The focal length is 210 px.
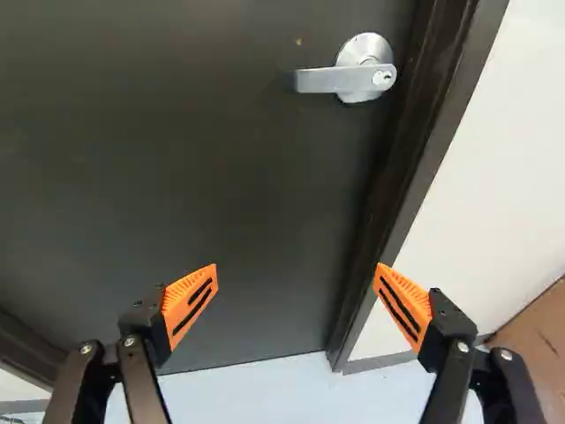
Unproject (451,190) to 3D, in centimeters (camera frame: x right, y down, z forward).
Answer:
(29.7, -5.8, 38.4)

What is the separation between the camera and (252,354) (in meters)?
0.865

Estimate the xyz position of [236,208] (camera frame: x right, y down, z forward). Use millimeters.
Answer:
(-113, -29, 439)

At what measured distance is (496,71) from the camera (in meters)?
0.278

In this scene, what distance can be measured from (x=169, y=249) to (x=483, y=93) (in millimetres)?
621

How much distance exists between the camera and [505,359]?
9.4 centimetres

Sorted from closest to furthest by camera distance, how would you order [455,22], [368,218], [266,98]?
[455,22] < [266,98] < [368,218]

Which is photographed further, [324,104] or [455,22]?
[324,104]

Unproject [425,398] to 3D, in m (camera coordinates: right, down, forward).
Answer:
(0.519, 0.678, 0.784)

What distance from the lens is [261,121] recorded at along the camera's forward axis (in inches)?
13.72

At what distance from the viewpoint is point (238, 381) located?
83.1cm

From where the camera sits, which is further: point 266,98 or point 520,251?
point 520,251

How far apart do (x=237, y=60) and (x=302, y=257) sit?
0.423 metres

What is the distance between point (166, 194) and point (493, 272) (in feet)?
2.733

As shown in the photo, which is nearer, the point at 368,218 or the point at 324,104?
the point at 324,104

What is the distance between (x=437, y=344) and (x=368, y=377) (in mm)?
956

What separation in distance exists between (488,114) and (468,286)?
0.502 metres

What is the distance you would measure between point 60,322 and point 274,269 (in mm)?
614

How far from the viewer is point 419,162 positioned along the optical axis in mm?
309

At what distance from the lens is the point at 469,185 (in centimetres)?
38.2

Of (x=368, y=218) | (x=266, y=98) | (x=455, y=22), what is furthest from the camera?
(x=368, y=218)

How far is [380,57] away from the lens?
297mm

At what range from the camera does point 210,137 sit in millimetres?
348
